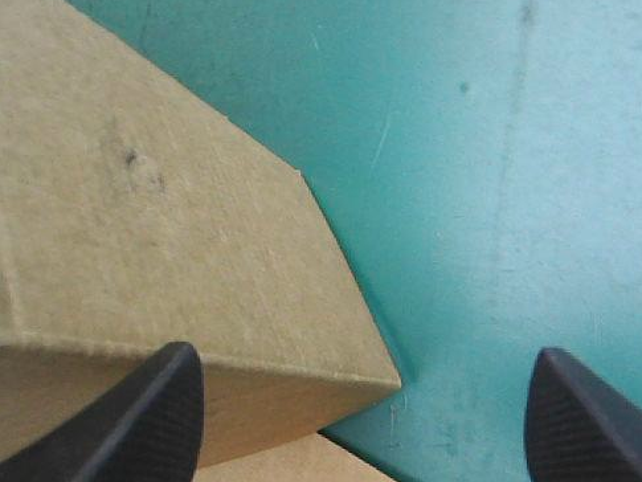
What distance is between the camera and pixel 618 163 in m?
0.23

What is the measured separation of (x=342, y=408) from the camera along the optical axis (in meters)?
0.24

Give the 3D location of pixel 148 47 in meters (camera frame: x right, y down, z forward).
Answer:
(-0.086, -0.098, 0.334)

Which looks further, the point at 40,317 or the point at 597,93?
the point at 597,93

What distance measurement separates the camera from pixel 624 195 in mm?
233

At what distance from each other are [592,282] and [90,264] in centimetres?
17.9

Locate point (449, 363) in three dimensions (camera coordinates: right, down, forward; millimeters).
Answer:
(50, 47, 252)

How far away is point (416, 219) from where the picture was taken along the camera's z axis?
10.44 inches

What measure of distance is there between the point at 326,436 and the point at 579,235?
0.417 feet

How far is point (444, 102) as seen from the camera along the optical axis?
26.6 centimetres

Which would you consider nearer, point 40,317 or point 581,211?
point 40,317

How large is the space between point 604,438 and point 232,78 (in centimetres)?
25.9

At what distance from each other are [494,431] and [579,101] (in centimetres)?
12.8

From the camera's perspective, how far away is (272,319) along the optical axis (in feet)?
0.59

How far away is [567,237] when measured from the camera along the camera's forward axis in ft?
0.79

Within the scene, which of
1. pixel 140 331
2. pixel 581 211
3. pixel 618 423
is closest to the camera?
pixel 618 423

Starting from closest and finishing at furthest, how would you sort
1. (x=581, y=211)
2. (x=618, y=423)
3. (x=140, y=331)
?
(x=618, y=423), (x=140, y=331), (x=581, y=211)

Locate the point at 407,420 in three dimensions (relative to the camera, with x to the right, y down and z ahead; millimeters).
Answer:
(34, 70, 256)

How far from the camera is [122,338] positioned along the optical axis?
0.397 ft

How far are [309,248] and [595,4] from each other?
14.5 cm

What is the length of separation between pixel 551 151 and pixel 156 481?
0.643 ft

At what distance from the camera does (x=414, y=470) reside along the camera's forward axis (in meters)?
0.25

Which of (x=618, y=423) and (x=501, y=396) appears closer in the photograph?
(x=618, y=423)
